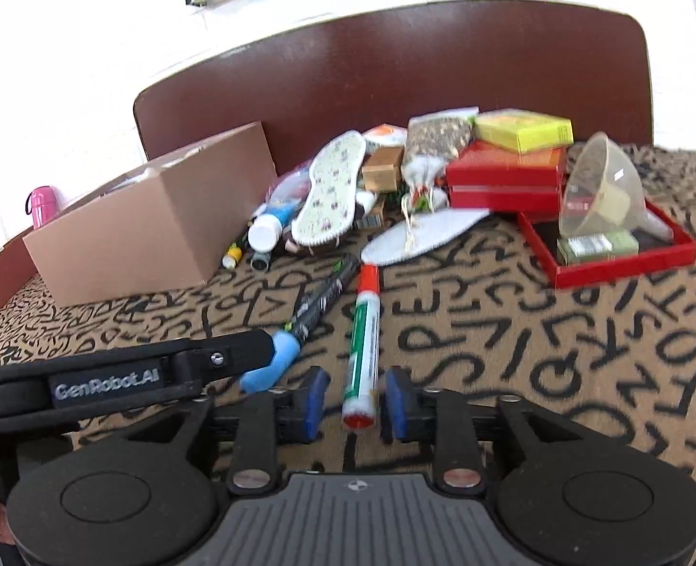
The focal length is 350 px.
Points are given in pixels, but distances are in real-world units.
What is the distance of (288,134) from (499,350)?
0.44 metres

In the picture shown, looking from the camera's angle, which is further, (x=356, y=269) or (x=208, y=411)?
(x=356, y=269)

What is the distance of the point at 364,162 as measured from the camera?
360mm

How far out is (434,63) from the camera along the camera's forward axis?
417 mm

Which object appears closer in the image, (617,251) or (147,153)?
(617,251)

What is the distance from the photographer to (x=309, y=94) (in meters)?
0.46

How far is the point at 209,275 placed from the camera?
0.34 m

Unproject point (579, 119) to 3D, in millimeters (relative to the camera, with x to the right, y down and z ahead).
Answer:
(344, -248, 414)

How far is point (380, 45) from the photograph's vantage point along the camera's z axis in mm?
414

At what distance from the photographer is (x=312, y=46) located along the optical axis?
1.393 ft

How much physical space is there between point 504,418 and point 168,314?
301 millimetres

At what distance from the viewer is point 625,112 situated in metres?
0.39

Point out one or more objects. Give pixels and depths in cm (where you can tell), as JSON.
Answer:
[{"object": "clear plastic funnel", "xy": [601, 188]}, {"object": "brown cardboard box", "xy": [156, 231], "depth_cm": 30.2}, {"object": "red tray", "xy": [617, 265], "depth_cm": 19.2}, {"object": "blue cap", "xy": [283, 354]}]

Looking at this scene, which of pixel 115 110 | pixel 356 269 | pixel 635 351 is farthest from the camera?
pixel 115 110

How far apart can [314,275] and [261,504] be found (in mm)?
255

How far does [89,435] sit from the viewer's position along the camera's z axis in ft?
0.60

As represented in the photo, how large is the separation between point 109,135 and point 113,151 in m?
0.03

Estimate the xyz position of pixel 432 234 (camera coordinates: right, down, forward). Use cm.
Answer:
(7.0, -4.0, 29.2)
